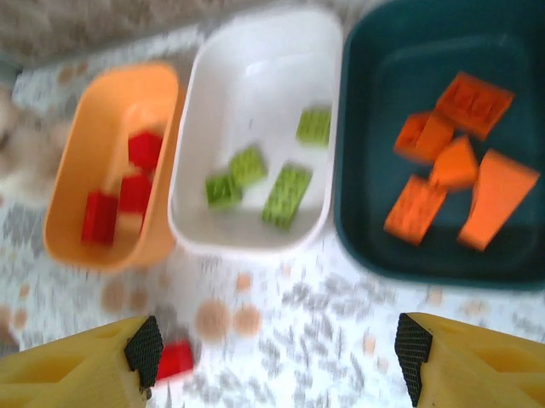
The white tray located at (269,65): which way does the orange tray located at (131,99) have to move to get there, right or left? right
Is the white tray located at (269,65) to the left or right of the orange lego located at (411,216) in the image? left
Is the gripper located right or left of the red lego located at (100,208) in the camera view? right
In the image, to move the red lego located at (100,208) to the orange tray located at (131,99), is the direction down or up? up
Would getting the orange lego located at (411,216) to the red lego located at (100,208) involve moving it closer to the camera or farther from the camera? farther
